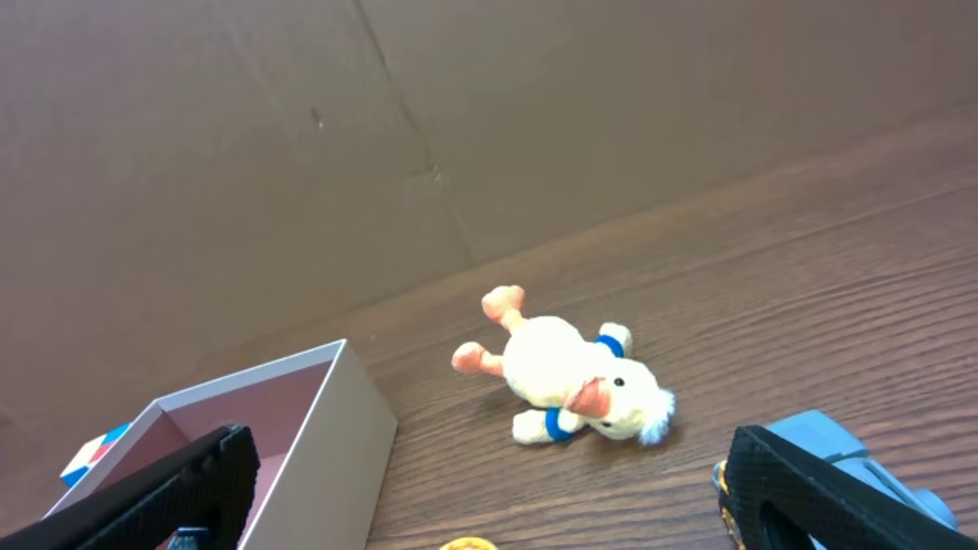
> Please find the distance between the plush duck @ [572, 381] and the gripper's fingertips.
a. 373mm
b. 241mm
b
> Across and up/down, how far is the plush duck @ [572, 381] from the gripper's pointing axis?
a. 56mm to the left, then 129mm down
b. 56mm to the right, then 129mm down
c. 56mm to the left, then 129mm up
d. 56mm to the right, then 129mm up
b
